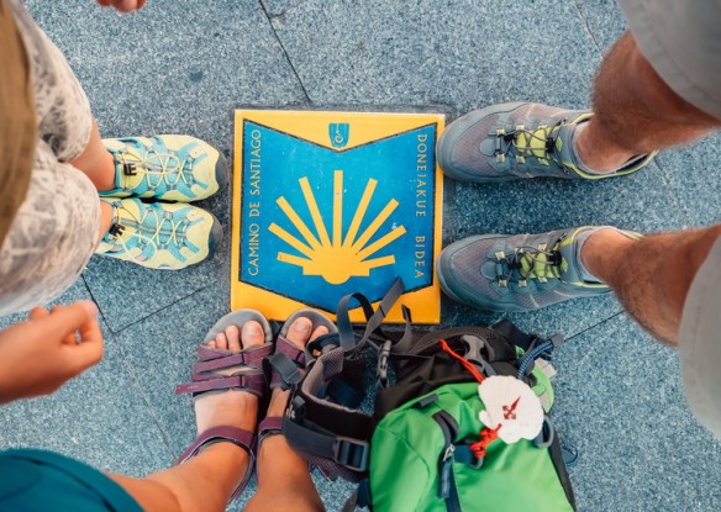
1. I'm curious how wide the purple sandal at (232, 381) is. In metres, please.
About 0.119 m.
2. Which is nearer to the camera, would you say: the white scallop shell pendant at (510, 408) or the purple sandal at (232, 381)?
The white scallop shell pendant is the nearer one.
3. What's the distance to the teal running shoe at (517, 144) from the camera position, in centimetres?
I'd estimate 112.2 cm.
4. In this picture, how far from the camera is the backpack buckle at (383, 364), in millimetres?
Around 1046 mm.
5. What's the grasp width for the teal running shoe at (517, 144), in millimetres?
Probably around 100 mm.
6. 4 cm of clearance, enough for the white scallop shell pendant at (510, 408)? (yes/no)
no
